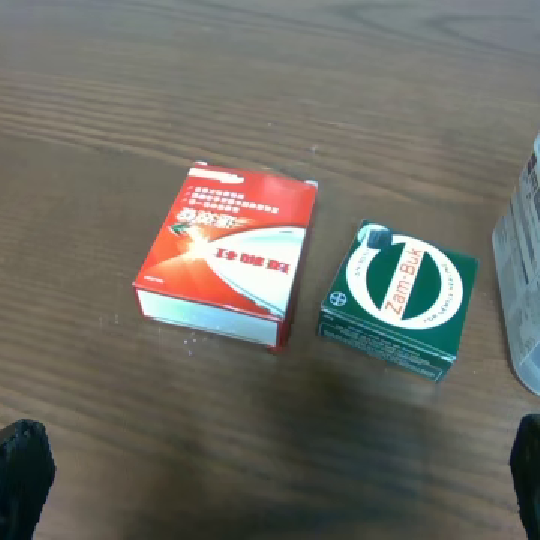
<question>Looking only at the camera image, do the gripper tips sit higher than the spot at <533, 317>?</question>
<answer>No</answer>
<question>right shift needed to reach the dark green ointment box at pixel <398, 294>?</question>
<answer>Yes</answer>
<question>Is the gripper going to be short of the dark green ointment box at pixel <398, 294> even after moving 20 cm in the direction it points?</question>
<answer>No</answer>
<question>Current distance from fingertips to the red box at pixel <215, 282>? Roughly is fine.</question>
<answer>Around 13 cm</answer>
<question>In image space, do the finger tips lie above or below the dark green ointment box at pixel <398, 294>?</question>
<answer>Below</answer>
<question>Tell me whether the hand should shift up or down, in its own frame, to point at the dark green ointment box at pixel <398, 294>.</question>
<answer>Down</answer>
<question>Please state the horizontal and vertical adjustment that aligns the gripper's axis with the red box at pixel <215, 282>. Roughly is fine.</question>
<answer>Left: 2 cm, down: 3 cm</answer>
